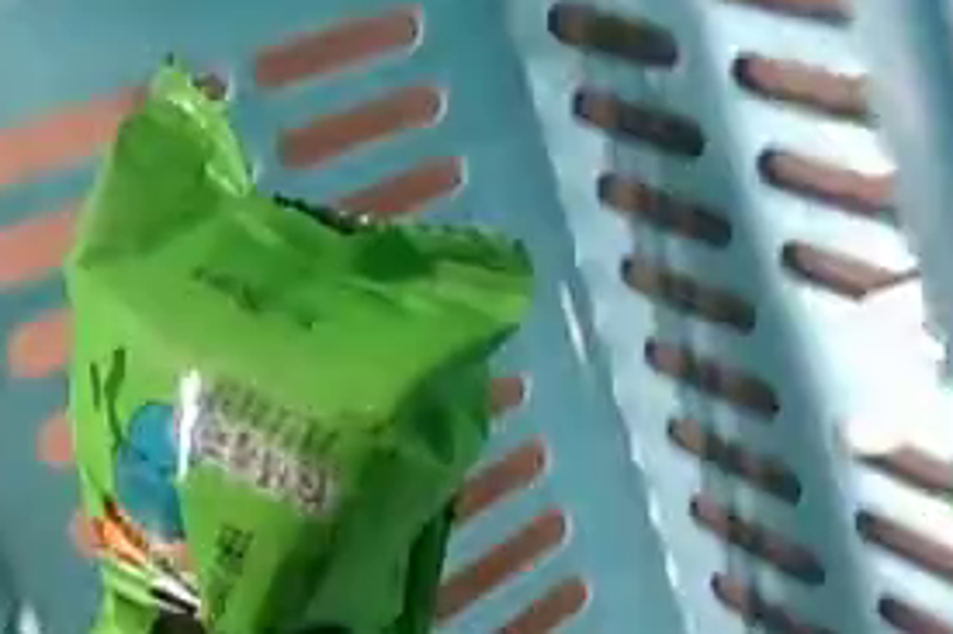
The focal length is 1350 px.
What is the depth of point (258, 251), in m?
0.15
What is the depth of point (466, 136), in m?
0.33
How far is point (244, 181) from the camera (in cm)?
15.7
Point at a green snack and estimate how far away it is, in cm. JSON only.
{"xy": [282, 375], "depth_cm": 13.6}
